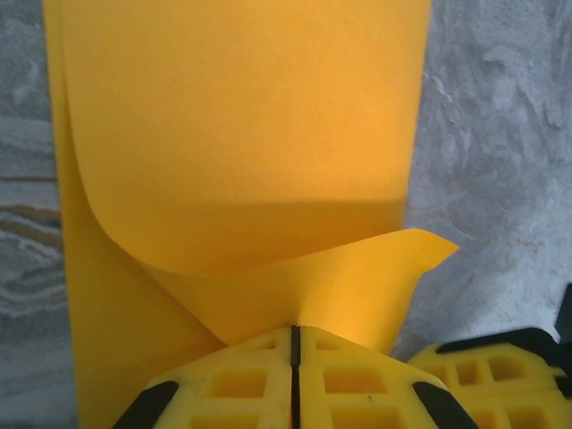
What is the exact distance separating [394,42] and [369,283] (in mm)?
75

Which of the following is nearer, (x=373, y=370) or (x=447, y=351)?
(x=373, y=370)

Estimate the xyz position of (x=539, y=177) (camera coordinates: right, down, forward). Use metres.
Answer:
(0.150, -0.023, 0.210)

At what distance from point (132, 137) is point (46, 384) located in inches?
1.84

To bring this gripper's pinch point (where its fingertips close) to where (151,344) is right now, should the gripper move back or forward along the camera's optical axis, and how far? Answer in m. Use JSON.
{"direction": "back", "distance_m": 0.020}

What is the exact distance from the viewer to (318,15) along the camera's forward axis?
0.275 ft

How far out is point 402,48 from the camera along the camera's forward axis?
0.11m

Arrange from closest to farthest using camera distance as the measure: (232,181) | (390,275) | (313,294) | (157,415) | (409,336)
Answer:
(157,415) < (232,181) < (313,294) < (390,275) < (409,336)

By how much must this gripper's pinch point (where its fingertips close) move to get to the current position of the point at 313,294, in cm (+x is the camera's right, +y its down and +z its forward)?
(0.5, -1.3, 0.6)

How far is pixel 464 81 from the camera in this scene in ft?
0.44

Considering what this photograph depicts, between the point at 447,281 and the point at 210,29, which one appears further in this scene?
the point at 447,281

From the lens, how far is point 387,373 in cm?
6.6

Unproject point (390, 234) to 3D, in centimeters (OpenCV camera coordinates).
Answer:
(3.4, 0.7, 12.0)

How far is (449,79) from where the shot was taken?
126 mm

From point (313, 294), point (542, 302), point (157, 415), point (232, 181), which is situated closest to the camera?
point (157, 415)

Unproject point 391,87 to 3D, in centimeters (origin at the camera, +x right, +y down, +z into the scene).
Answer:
(3.1, -3.9, 10.6)

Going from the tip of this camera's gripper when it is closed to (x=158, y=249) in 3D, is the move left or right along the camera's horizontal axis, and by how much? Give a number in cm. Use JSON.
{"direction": "left", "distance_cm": 2.8}

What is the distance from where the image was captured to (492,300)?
0.20 metres

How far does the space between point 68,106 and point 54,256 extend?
25 millimetres

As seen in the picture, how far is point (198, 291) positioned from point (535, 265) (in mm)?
250

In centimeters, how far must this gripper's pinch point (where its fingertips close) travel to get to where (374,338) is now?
4.2

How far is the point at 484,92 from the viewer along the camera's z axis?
145 millimetres

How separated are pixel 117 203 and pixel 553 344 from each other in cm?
13.9

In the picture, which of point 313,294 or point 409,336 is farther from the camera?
point 409,336

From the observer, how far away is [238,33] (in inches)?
2.83

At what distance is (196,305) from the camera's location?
0.253ft
